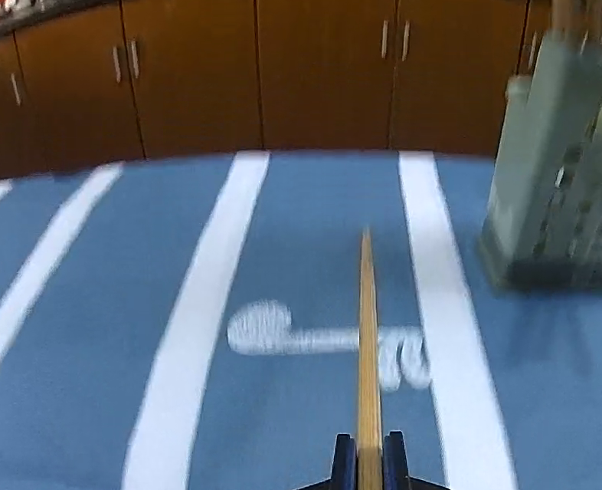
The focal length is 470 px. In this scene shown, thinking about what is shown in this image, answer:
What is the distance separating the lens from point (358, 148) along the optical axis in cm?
143.4

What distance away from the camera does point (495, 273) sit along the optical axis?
0.25 meters

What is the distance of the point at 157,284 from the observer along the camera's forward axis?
26.8cm

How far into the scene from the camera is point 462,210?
12.47 inches

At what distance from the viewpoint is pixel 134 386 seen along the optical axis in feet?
0.69

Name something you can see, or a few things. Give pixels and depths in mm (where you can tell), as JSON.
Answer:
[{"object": "table run brown kitchen cabinets", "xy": [257, 70], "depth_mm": 1291}, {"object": "bamboo chopstick", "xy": [368, 368]}, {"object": "striped cloth", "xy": [63, 408], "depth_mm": 200}]

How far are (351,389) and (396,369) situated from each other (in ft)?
0.08

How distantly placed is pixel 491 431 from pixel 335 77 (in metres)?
1.26

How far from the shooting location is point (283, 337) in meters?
0.23

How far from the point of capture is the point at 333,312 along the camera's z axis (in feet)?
0.79

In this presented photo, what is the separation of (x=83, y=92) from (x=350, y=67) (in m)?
0.80

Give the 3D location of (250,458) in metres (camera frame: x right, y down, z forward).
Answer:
(-0.022, 0.084, 0.176)

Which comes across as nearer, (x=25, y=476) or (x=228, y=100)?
(x=25, y=476)

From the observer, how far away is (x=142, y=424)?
19.1cm

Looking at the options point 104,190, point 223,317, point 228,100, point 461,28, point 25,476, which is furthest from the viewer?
point 228,100

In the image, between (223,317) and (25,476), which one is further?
(223,317)

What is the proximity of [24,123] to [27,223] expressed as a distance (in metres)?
1.28

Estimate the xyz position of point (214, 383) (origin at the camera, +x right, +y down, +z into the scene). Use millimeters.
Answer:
(-41, 62, 208)
